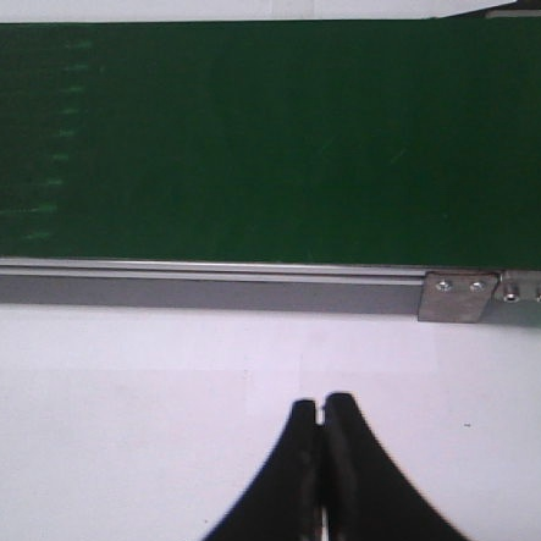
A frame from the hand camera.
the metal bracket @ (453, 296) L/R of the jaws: right
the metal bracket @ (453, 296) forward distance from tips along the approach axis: 7 inches
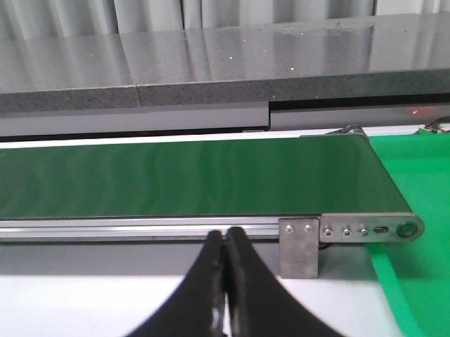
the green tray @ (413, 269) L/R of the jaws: right
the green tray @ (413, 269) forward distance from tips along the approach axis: 7 inches
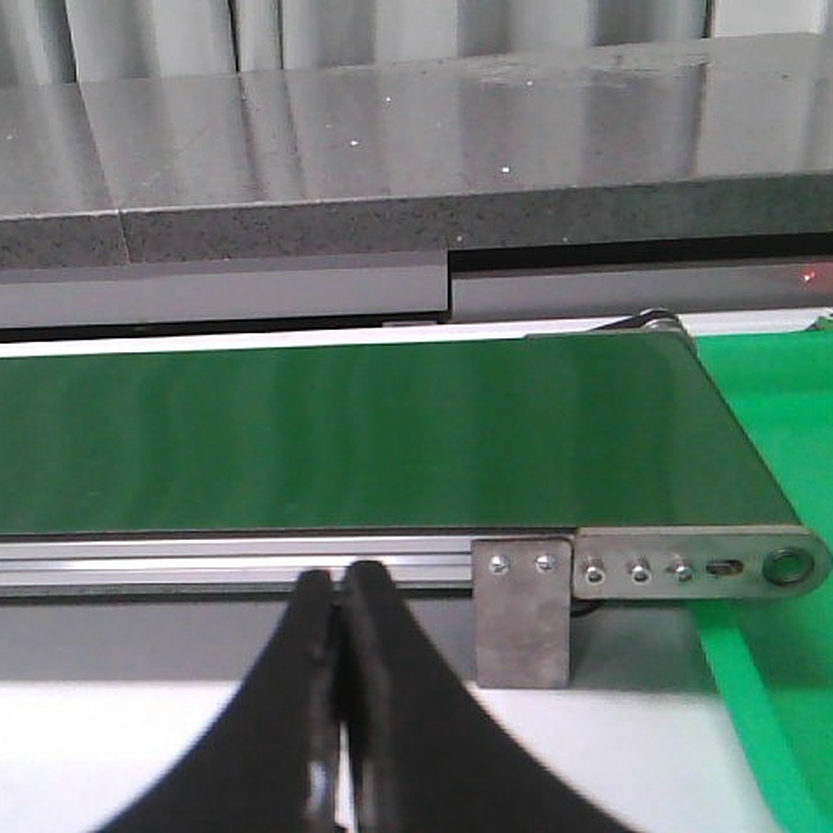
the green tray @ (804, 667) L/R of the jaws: right
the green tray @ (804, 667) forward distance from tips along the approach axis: 7 inches
